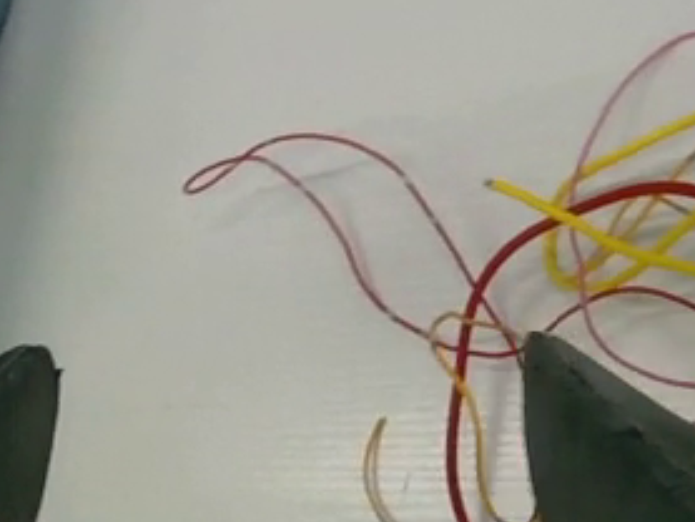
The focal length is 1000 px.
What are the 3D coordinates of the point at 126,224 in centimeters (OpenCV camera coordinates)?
(-8.4, -1.4, 37.5)

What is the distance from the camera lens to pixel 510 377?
0.929ft

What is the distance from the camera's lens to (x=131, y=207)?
376 mm

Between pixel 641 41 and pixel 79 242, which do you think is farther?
pixel 79 242

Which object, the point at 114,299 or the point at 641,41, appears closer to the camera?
the point at 641,41

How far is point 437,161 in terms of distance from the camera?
1.022 feet

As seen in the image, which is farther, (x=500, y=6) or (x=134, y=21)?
(x=134, y=21)

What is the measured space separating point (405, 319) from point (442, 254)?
2.3 centimetres

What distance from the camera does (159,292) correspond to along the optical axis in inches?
14.14

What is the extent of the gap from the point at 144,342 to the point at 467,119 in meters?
0.141

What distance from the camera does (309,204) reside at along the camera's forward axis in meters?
0.333

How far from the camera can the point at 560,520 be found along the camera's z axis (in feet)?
0.422

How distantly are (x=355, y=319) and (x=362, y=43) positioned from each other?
0.095 meters

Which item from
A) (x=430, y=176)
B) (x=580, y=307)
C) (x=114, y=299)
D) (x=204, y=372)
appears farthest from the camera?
(x=114, y=299)

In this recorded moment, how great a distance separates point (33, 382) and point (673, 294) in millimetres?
182

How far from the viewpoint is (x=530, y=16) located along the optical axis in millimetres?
306

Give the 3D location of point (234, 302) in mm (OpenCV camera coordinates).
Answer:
(-39, 14, 340)

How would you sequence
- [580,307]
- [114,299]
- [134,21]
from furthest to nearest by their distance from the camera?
[134,21] > [114,299] > [580,307]

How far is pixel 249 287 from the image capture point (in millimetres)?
339

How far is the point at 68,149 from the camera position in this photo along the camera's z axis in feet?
1.320

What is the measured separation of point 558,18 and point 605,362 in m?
0.106

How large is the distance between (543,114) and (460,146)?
0.028 m

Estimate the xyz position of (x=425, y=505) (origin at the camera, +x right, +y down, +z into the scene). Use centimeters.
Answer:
(2.2, 7.0, 28.8)
